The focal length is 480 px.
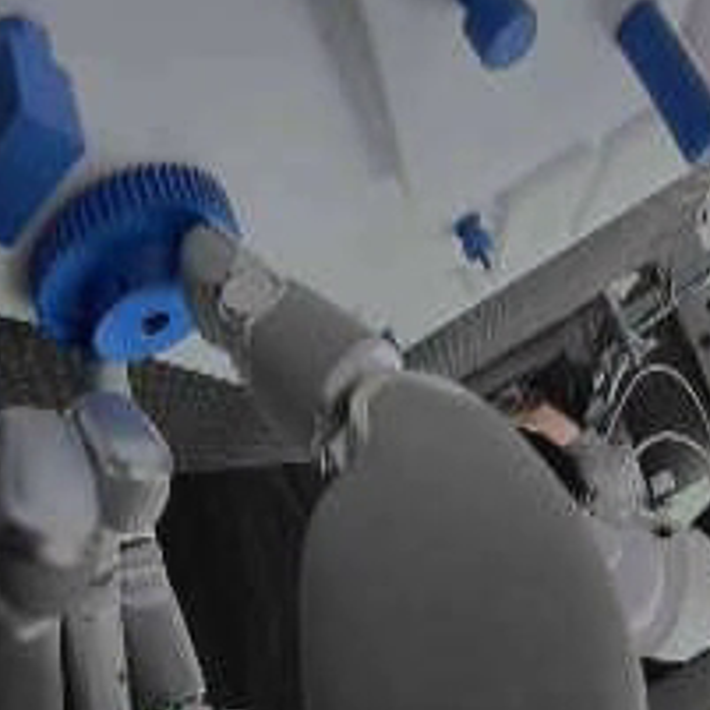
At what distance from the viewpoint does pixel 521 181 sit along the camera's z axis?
222 mm

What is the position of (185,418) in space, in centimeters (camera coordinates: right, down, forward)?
(-10.6, 3.1, 28.4)

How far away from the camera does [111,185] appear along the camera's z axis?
0.10m

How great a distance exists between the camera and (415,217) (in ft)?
0.67

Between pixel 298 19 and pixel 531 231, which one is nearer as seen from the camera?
pixel 298 19

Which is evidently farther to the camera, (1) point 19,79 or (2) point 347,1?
(2) point 347,1

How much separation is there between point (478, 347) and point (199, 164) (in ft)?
1.74

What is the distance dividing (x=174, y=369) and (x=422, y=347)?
277 mm

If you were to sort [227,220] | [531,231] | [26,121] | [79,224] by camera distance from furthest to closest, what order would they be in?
[531,231]
[227,220]
[79,224]
[26,121]

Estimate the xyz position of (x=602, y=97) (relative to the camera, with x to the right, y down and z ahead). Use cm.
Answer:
(10.3, -8.3, 17.8)

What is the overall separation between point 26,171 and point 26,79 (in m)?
0.01

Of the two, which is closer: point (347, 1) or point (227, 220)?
point (347, 1)

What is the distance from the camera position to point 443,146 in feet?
0.53

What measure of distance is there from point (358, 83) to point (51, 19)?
77 mm

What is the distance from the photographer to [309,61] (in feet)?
0.35

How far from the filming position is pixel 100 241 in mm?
95

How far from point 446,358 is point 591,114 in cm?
38.6

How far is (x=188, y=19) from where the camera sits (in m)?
0.08

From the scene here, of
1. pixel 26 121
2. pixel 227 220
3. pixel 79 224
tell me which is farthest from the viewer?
pixel 227 220

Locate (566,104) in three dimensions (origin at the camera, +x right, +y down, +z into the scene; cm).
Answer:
(8.3, -7.6, 17.2)

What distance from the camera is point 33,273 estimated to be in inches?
3.82

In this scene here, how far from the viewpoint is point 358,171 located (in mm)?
155

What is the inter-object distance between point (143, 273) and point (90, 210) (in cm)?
1.7
